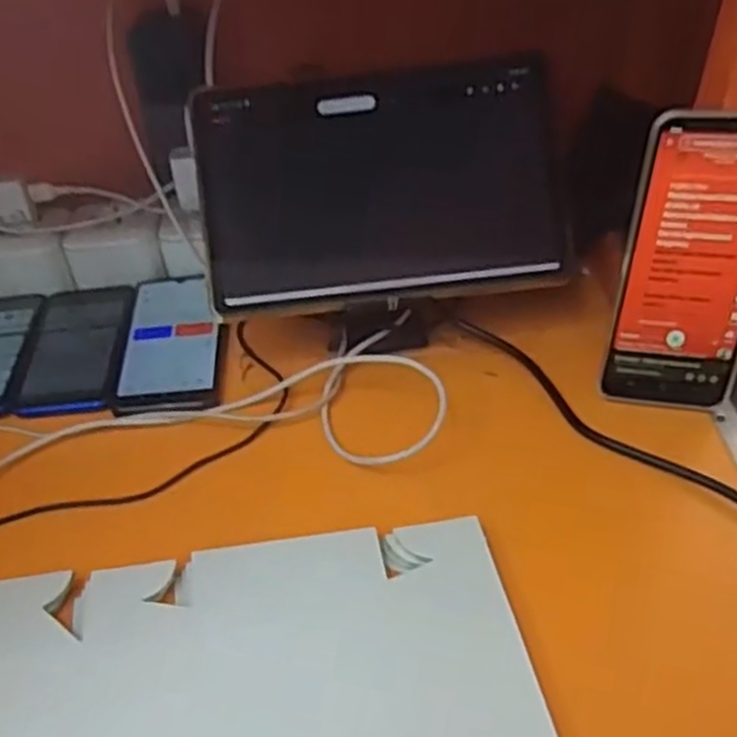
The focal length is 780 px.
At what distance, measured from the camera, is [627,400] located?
54.6cm

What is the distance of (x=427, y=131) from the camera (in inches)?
24.36

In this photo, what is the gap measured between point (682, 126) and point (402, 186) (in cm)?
19.2

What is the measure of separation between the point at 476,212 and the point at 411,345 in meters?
0.10

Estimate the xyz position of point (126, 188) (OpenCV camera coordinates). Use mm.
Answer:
(-236, -160, 794)

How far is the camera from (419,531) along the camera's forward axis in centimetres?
44.4

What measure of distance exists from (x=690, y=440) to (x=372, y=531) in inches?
8.61

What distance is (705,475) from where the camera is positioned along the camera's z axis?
0.49 metres

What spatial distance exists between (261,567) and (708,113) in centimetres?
34.5

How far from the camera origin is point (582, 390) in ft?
1.81

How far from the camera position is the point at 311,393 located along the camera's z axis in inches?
22.18

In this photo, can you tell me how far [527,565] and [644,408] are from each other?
0.555 ft

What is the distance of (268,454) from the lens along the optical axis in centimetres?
51.8

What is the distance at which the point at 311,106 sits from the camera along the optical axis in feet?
2.02

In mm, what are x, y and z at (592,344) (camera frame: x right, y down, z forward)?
(152, -7, 574)

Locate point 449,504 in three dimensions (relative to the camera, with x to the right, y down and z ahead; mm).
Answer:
(46, 85, 460)

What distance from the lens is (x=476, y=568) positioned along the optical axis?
1.373 ft

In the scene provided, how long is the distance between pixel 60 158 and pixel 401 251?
37.6 centimetres
